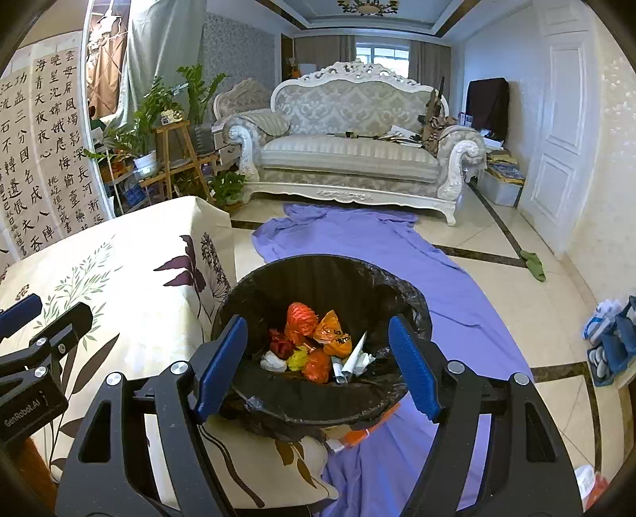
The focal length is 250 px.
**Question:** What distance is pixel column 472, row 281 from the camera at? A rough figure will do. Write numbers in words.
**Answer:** one thousand one hundred twenty-four millimetres

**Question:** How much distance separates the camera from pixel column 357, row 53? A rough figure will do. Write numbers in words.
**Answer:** four thousand one hundred seventy-three millimetres

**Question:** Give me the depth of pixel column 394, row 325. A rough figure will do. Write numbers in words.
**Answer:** one hundred six millimetres

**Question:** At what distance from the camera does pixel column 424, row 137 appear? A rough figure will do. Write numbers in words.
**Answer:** one thousand five hundred ninety-two millimetres

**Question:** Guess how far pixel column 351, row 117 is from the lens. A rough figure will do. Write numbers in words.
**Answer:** one thousand eight hundred seventy-five millimetres

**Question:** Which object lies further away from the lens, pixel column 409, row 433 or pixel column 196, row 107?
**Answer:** pixel column 196, row 107

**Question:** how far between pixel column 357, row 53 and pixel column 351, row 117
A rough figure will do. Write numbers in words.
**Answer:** four thousand two hundred forty-four millimetres

